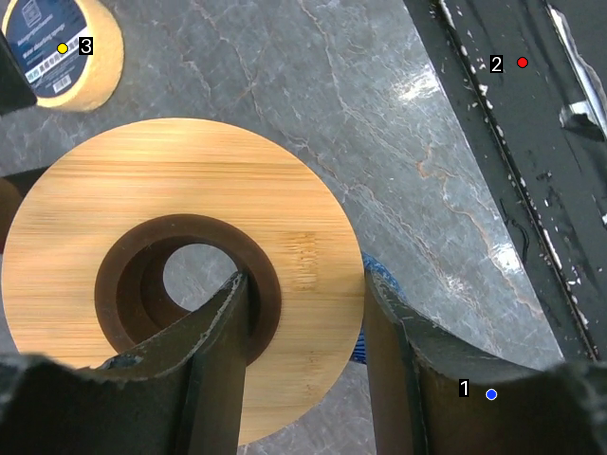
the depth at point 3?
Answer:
I'd say 14.1 in.
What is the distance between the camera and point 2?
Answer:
11.3 in, roughly.
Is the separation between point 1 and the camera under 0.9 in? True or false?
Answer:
false
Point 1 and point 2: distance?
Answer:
Roughly 12.2 in in a straight line.
